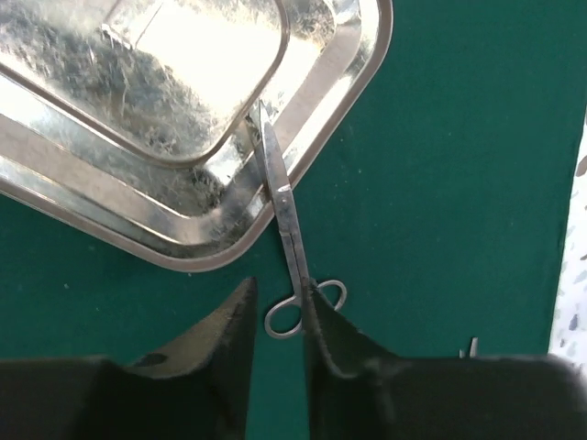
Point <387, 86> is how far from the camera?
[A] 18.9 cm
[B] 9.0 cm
A
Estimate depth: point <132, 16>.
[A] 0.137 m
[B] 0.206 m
A
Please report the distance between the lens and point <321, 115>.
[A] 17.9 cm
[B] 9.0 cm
A
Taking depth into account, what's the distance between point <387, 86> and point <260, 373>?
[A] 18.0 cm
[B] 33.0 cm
A
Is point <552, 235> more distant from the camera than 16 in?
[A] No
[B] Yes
A
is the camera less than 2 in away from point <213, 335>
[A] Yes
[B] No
B
